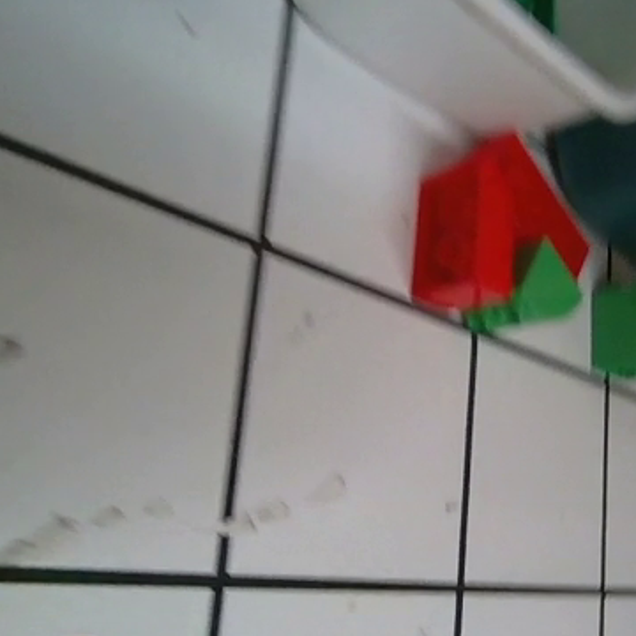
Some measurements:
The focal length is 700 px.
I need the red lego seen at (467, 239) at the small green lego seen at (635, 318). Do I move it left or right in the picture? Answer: right
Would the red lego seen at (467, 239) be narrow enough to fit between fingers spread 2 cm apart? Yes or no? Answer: No.
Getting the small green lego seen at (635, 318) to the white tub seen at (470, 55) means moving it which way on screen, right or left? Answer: left
